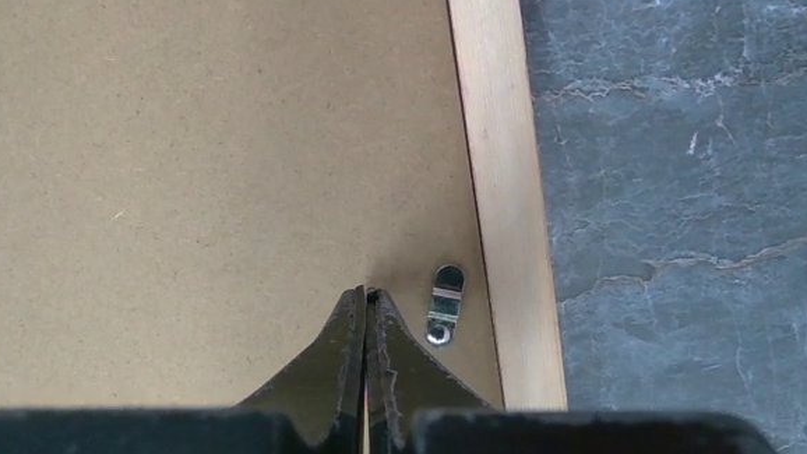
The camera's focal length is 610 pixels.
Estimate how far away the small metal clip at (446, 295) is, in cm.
16.4
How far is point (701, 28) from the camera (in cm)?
14.8
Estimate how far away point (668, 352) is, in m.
0.16
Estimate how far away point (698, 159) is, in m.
0.15
